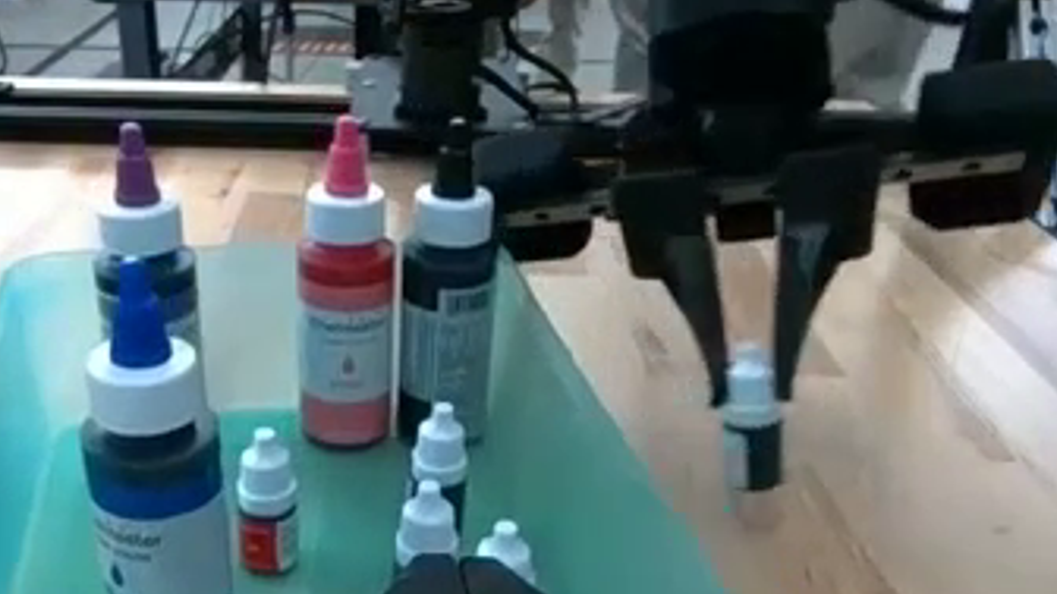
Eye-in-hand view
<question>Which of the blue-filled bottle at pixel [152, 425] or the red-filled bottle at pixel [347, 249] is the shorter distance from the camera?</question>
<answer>blue-filled bottle</answer>
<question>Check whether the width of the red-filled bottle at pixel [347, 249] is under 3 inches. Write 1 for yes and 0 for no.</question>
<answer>1</answer>
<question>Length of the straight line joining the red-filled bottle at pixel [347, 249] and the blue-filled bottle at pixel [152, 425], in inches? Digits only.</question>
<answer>5.2</answer>
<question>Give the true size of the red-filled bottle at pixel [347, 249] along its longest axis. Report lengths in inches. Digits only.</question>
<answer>4.7</answer>
